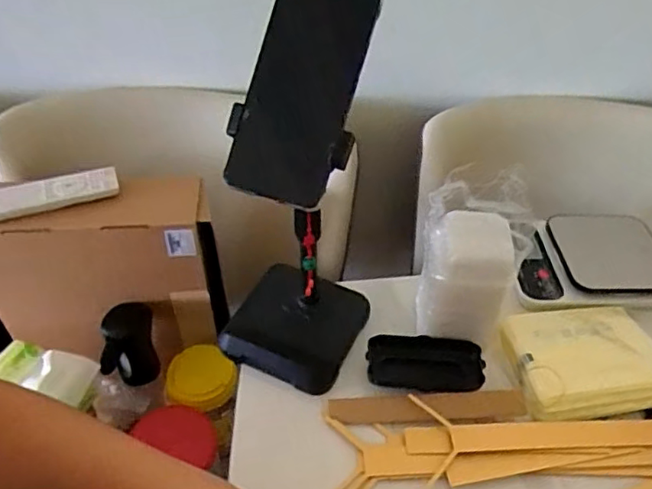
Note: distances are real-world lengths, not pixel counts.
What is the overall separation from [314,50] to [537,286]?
358 mm

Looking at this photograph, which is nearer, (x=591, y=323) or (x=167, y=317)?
(x=591, y=323)

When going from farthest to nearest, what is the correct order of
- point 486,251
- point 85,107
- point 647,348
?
point 85,107, point 647,348, point 486,251

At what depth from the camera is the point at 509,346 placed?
1.812 feet

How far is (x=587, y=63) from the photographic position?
705 millimetres

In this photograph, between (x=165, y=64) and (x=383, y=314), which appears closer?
(x=383, y=314)

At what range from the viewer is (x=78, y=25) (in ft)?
2.443

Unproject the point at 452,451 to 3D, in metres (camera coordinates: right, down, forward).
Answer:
(0.111, 0.180, 0.486)

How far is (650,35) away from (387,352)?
1.667ft

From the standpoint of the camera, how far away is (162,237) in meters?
0.626

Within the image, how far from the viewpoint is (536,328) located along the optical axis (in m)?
0.569

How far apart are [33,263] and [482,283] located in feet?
1.594

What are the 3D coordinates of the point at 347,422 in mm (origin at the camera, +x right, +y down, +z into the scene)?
(20, 163, 516)

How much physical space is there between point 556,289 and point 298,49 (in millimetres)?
384

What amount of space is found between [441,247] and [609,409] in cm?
22.2

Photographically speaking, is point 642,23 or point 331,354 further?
point 642,23

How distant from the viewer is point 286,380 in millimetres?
539

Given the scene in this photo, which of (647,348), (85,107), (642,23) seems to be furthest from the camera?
(85,107)

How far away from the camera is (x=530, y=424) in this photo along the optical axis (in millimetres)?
502

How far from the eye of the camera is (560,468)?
485mm

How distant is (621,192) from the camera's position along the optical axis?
2.477 ft

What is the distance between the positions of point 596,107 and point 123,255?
62.2 cm

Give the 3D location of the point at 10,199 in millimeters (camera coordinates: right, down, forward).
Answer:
(-337, -48, 617)
